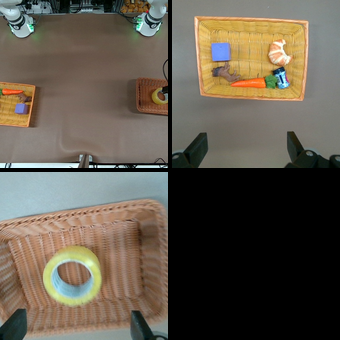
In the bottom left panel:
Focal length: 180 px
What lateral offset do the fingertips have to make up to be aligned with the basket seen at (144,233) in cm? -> For the fingers to line up with the basket seen at (144,233), the hand should shift 11.6 centimetres to the right.
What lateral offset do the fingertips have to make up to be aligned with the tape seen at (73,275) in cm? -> For the fingers to line up with the tape seen at (73,275), the hand should shift 2.8 centimetres to the left.
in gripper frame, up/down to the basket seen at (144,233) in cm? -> For the arm to point straight at the basket seen at (144,233), its up/down shift in the gripper's own frame is 8.5 centimetres up.
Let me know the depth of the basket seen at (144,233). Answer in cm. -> The range from the camera to the basket seen at (144,233) is 34.6 centimetres.
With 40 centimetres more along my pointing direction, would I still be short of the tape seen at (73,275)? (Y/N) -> N.
